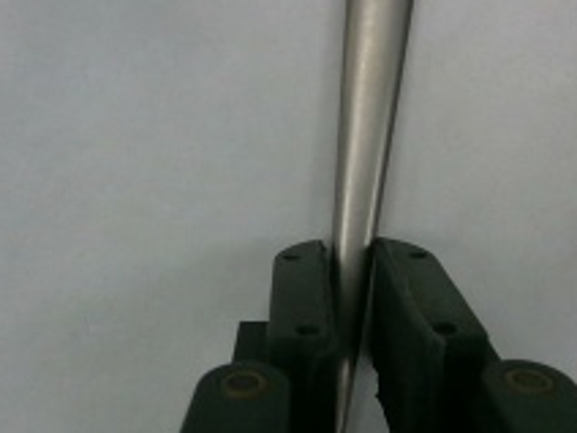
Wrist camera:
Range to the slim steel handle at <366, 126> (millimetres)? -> 107 mm.
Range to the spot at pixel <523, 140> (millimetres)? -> 108 mm.
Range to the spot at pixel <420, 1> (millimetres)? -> 108 mm.
